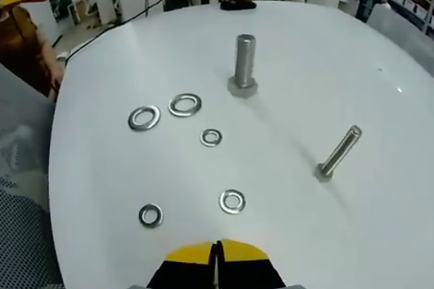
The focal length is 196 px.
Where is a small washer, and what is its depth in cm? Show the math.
Pixel: (232, 200)
Edges: (218, 202), (245, 202)
Size in pixels = 245 - 218 = 27 px
Actual size ≈ 1.9 cm
Depth = focal length * actual size / size in pixels = 196 * 1.9 / 27 = 13.8 cm
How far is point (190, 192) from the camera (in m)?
0.14
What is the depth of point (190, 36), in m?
0.30
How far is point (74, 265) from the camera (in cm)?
11.1
